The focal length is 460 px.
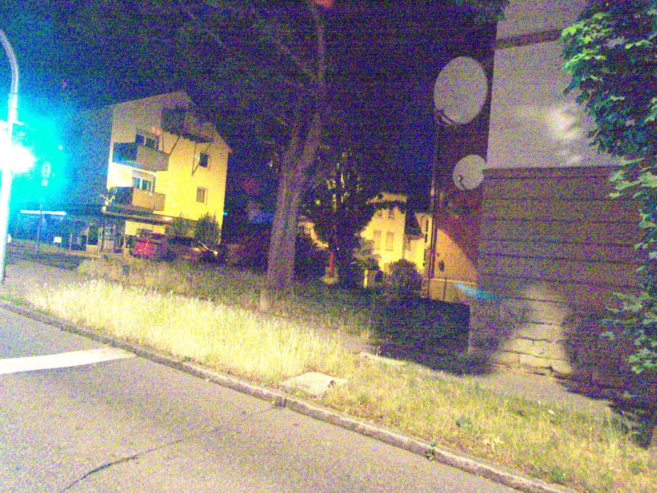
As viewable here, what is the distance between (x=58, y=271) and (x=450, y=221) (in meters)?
16.1

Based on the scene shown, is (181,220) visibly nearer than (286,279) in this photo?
No

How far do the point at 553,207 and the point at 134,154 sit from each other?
27.5 m

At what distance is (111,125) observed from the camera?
29.0 metres

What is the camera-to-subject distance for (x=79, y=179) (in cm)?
3025

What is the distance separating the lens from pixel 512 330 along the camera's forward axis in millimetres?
7048

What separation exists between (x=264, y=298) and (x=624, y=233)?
258 inches

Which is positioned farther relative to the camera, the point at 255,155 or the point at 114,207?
the point at 114,207

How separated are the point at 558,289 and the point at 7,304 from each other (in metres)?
8.55

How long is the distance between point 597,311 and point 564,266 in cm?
73

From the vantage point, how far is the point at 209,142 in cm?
3427

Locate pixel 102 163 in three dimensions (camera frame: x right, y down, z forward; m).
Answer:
(-14.36, -5.09, 29.14)

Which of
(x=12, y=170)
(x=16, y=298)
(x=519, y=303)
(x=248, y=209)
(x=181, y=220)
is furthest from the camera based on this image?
(x=248, y=209)

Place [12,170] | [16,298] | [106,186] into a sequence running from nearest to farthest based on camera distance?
[16,298] < [12,170] < [106,186]

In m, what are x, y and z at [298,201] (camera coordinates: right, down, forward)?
(-0.78, -1.14, 12.11)

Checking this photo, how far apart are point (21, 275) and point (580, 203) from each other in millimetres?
11877

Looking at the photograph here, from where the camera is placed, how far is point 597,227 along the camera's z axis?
21.8ft

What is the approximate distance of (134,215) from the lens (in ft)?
101

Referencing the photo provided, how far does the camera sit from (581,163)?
22.5 feet

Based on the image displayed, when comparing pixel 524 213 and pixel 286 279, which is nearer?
pixel 524 213

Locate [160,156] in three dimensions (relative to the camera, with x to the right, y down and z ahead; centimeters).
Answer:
(-1127, -581, 3087)

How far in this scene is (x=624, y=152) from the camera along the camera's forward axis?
4.26 m

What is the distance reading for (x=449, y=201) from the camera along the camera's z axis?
71.9 ft
